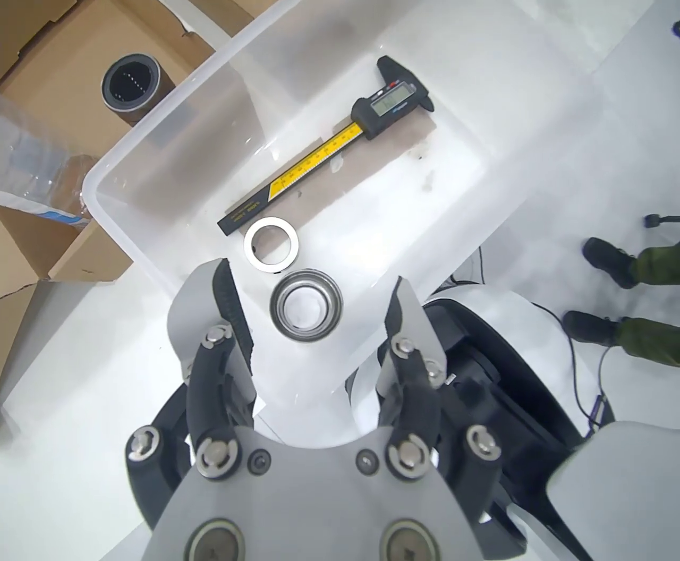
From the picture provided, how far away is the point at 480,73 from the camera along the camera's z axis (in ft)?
0.665

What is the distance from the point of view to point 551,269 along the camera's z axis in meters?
0.973

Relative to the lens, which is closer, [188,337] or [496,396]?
[188,337]

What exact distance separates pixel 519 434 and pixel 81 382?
2.797 feet

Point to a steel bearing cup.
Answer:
(307, 309)

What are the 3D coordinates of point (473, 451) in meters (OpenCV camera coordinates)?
(0.041, 0.045, 0.066)

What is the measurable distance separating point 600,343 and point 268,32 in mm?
1397

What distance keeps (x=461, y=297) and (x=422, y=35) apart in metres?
0.600

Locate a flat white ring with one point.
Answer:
(271, 245)

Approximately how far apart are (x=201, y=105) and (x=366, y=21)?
168 millimetres

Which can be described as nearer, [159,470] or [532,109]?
[159,470]

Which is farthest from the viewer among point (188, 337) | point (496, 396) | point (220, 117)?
point (496, 396)

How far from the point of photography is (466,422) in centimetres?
7.4

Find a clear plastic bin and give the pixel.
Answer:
[133, 150]

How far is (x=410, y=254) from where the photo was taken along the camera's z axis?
0.241m

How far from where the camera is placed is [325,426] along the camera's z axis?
246mm

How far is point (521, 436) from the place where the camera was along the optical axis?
0.584m

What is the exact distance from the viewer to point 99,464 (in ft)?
0.799

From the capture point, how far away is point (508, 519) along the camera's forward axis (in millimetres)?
553

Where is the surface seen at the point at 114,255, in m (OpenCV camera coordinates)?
(-0.184, -0.025, 0.219)
